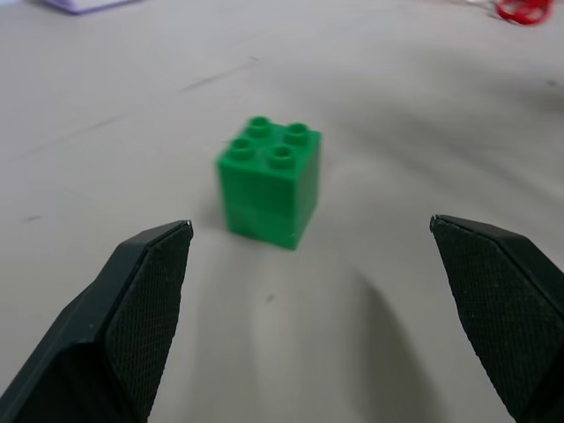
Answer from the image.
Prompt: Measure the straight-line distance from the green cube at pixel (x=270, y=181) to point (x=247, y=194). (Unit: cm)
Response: 1.2 centimeters

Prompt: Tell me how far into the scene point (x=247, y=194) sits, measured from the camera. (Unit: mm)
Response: 125 millimeters

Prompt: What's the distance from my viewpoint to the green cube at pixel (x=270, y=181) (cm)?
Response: 11.7 centimeters

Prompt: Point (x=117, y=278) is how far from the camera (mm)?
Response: 66 millimeters

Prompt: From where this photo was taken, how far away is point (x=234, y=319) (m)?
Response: 0.113 meters

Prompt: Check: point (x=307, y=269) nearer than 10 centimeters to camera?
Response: no

